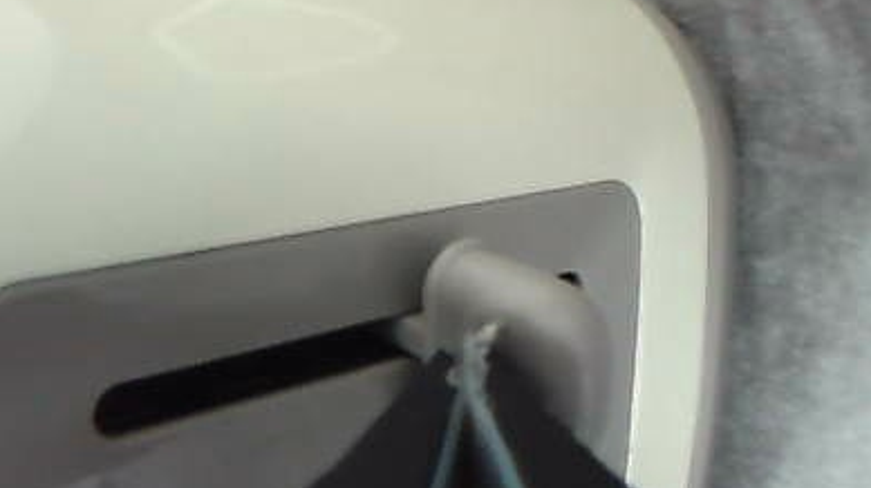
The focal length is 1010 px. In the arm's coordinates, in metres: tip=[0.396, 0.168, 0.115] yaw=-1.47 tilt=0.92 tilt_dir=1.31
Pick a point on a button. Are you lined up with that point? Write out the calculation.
Button: pixel (507, 303)
Where the gripper would land if lowered straight down: (595, 391)
Error right in the image ≈ -0.008 m
Error up in the image ≈ 0.012 m
Image right, in the arm's axes = (cos(yaw), sin(yaw)) = (cos(-1.47), sin(-1.47)) = (0.101, -0.995)
Image up, in the arm's axes = (-sin(yaw), cos(yaw)) = (0.995, 0.101)
Move = error right × image right + error up × image up = -0.008 × (0.101, -0.995) + 0.012 × (0.995, 0.101) = (0.011, 0.009) m
Target = tip + move = (0.396, 0.168) + (0.011, 0.009) = (0.407, 0.177) m
Length of the move = √(0.011² + 0.009²) = 0.014 m
Lined up (within 0.02 m)? 0.014 < 0.02, so yes
